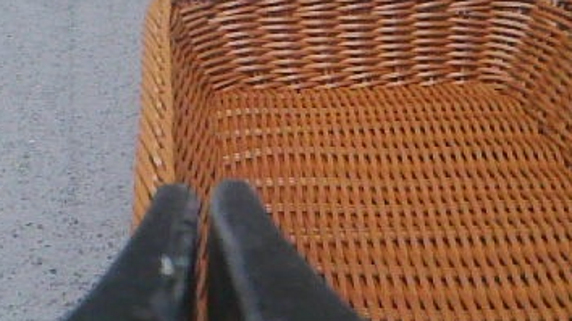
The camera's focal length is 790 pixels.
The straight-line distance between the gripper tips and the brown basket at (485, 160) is 12.4 inches.
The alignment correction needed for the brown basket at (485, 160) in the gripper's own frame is 5.7 inches right and 4.6 inches down.
